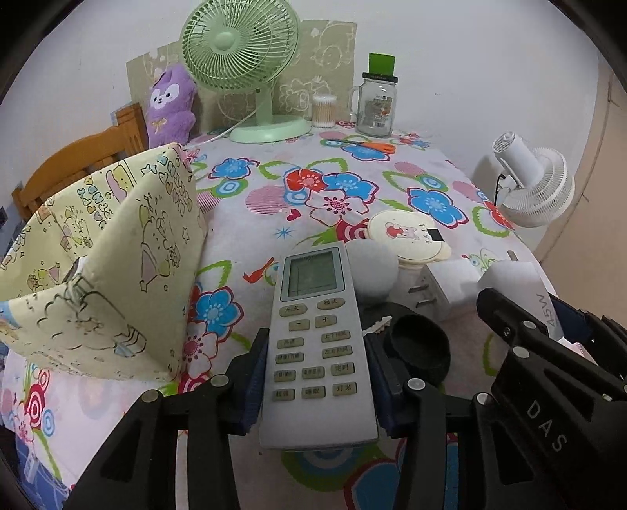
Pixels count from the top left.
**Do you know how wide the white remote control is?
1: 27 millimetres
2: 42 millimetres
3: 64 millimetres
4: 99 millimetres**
2

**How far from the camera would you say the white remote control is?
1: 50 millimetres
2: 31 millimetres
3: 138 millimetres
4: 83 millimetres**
4

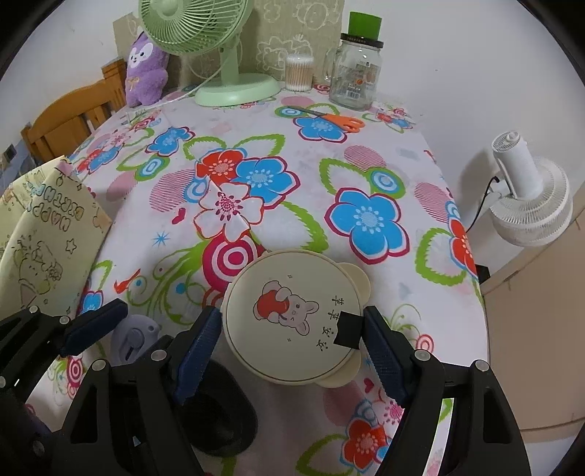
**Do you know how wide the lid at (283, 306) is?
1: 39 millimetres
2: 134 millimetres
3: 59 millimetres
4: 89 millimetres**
3

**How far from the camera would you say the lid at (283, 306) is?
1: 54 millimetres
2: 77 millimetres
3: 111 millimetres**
3

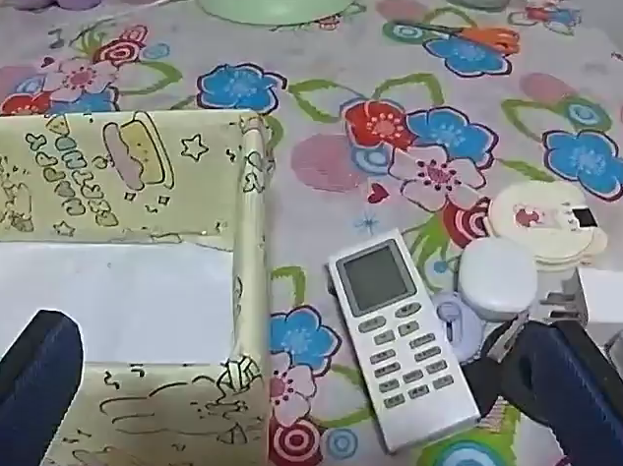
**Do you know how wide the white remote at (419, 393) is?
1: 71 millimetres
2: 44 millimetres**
2

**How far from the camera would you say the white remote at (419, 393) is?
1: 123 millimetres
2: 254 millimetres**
2

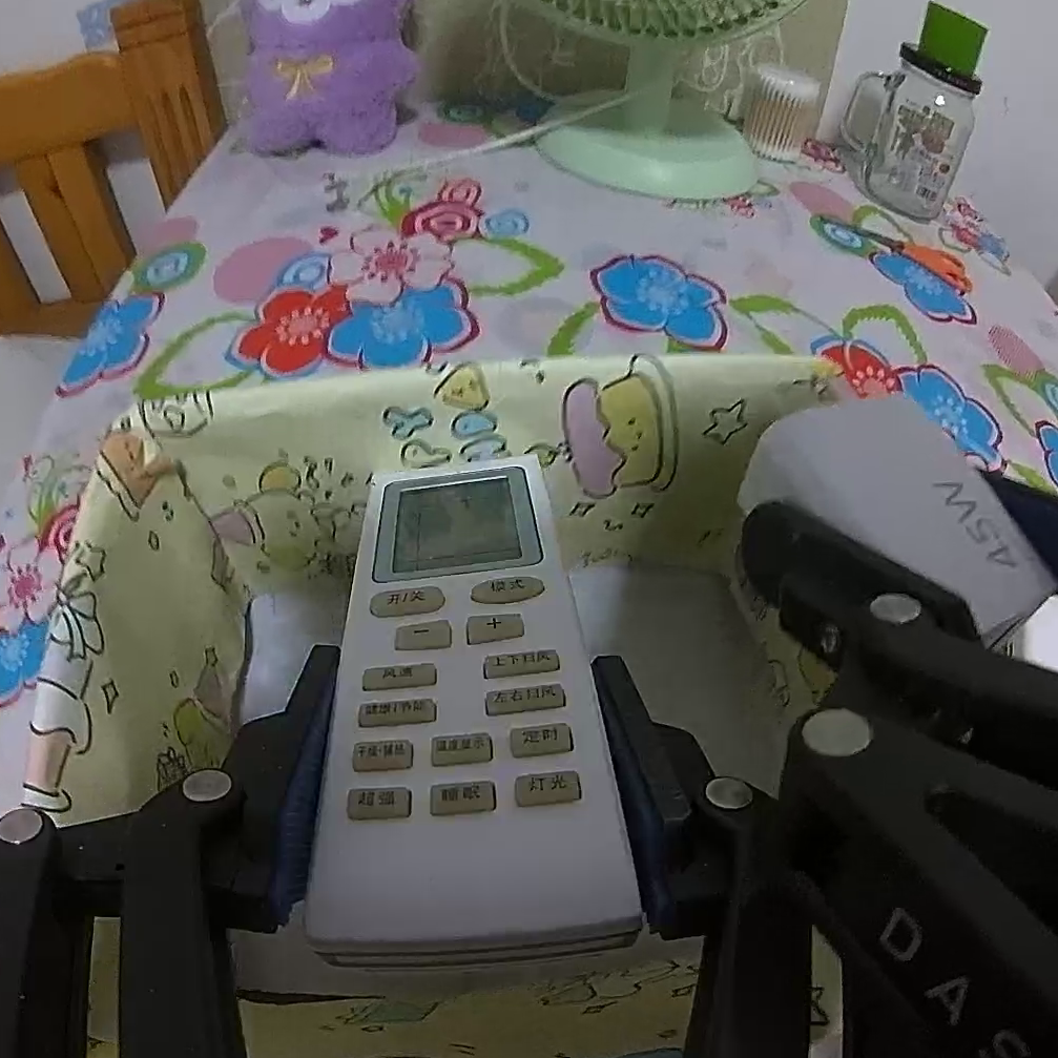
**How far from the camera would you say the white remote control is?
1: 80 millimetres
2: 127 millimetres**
1

